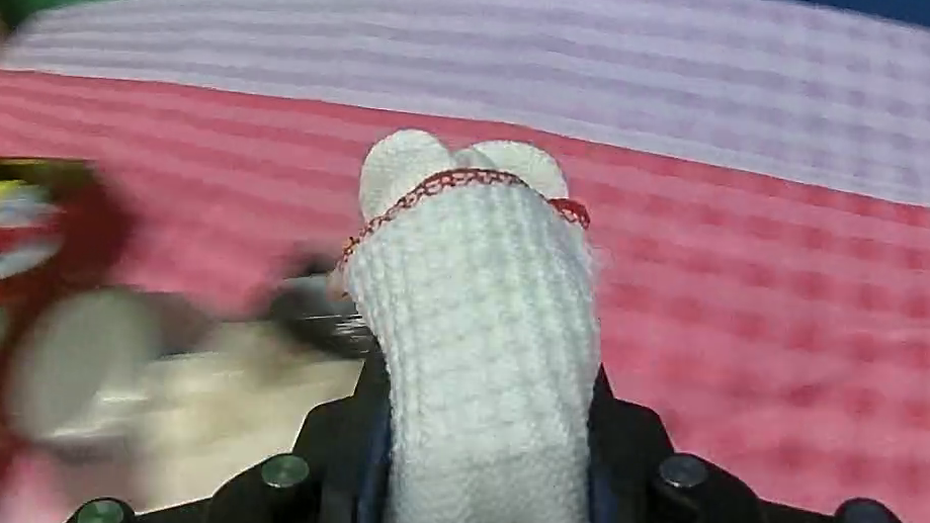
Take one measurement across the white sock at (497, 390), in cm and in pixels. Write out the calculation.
Actual span ≈ 3.1 cm
Edge pixels: (389, 393), (594, 389)
Apparent span = √((594 − 389)² + (393 − 389)²) = 205 px
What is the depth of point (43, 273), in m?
0.27
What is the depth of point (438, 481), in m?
0.08
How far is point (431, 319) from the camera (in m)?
0.09
